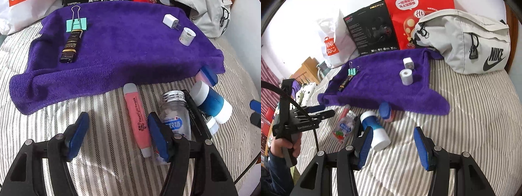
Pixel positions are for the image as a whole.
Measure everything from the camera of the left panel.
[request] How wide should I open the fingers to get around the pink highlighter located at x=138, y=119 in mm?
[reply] 17 millimeters
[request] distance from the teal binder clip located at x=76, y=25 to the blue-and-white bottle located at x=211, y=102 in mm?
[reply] 259 millimeters
